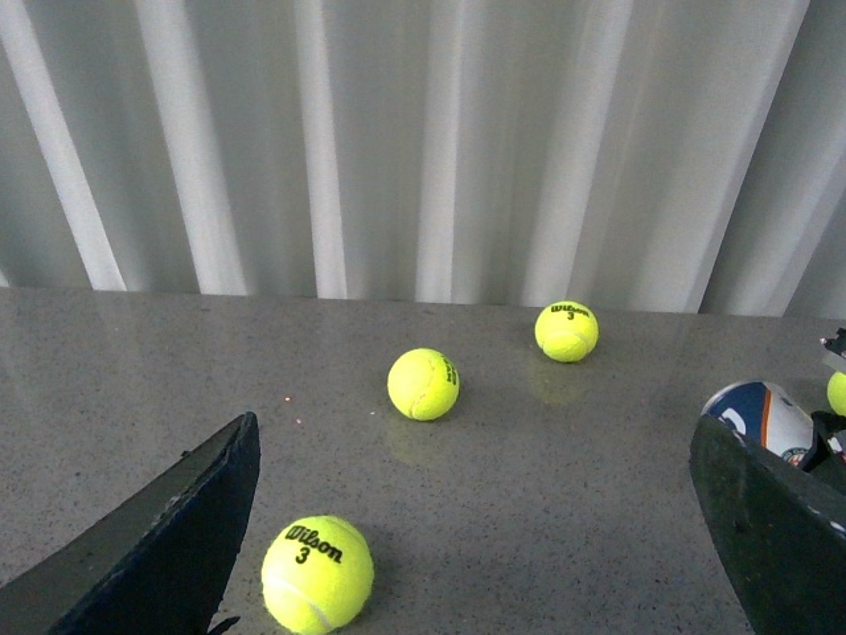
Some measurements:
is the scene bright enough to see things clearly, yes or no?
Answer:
yes
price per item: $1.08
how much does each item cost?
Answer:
each one costs $1.08.
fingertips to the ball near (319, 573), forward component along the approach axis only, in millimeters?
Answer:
I'd say 115 millimetres.
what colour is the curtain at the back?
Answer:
it's a light grey.
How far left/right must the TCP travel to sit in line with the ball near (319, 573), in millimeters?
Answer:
Just about 69 millimetres left.
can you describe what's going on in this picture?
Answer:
a few tennis balls are spread out on a dark, speckled surface with a pale pleated curtain behind them. dark gripper fingers poke in from both sides. over on the right there's a rounded blue, white and orange object, partly hidden by the gripper.
